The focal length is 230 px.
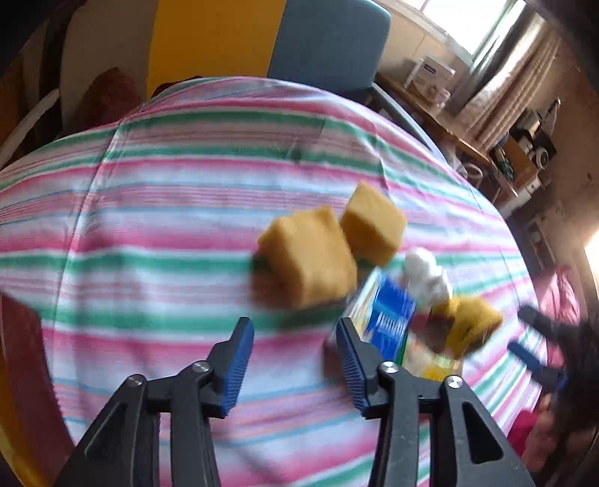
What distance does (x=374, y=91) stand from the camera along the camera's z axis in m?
0.62

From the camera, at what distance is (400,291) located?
7.08 inches

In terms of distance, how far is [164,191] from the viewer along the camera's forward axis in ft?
0.59

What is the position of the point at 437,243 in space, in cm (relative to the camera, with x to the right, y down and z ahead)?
(19.3, -2.4, 26.7)

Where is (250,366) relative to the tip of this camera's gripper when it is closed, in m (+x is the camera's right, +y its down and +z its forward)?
(-0.029, 0.036, 0.010)

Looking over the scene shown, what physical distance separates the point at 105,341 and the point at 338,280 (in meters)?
0.17

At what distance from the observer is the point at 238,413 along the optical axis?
4.81 inches

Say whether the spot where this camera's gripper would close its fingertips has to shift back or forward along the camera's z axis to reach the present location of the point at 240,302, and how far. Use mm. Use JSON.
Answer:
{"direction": "forward", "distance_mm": 29}

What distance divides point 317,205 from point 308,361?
147 millimetres

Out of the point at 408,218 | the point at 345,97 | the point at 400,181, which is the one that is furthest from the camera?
the point at 345,97

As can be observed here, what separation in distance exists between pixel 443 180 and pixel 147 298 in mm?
492

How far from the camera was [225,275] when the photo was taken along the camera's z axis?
0.17 metres

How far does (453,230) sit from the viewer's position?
300mm

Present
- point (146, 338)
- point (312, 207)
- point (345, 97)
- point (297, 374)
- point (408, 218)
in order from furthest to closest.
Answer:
point (345, 97) → point (408, 218) → point (312, 207) → point (297, 374) → point (146, 338)

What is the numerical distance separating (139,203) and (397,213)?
0.24 meters

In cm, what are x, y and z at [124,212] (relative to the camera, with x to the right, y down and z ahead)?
(-14.8, -4.2, 15.7)

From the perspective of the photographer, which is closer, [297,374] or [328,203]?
[297,374]

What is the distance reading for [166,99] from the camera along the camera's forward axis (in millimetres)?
220

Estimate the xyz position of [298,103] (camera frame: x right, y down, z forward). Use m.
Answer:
(0.005, -0.187, 0.227)

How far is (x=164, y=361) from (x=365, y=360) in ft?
0.40

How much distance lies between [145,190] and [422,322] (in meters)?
0.30

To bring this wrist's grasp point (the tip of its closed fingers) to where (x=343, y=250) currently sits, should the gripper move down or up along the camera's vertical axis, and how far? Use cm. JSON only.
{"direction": "up", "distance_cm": 4.3}

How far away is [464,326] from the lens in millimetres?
162

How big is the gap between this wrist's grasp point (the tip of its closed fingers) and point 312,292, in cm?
3.0

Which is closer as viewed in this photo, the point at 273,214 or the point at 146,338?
the point at 146,338

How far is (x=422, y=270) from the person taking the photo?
0.19 m

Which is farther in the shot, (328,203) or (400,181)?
(400,181)
